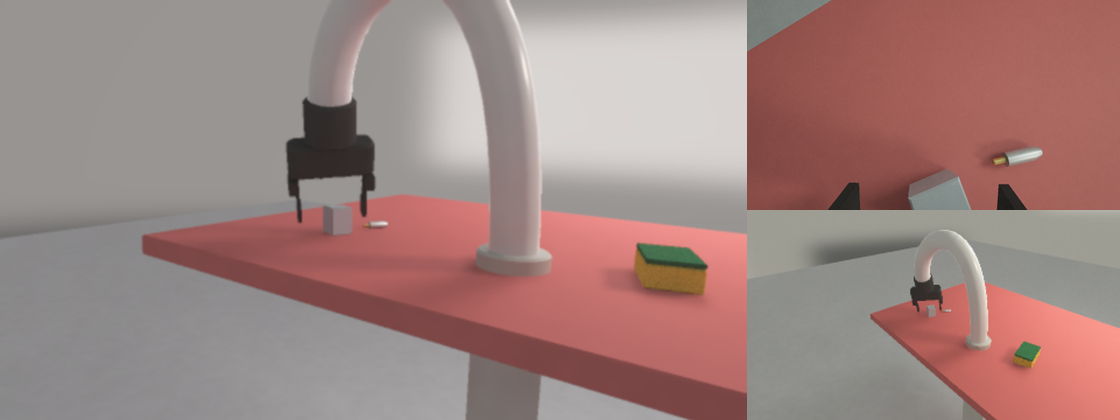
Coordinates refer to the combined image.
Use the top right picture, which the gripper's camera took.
Query: What is the Euclidean distance from the gripper fingertips to the plug in m?
Result: It measures 0.079 m.
